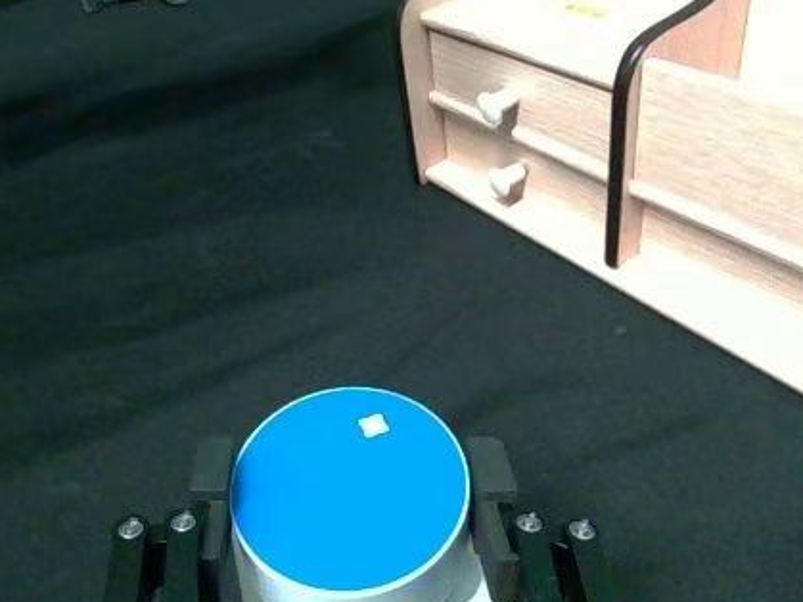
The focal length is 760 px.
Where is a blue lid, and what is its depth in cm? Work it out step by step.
Location: (351, 478)
Opposite edges: (232, 488), (468, 488)
Apparent size = 468 - 232 = 236 px
True size ~ 4.5 cm
Distance = focal length * true size / apparent size = 760 * 4.5 / 236 = 14.5 cm
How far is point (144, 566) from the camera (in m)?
0.13
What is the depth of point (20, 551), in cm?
24.0
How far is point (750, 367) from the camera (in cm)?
24.8
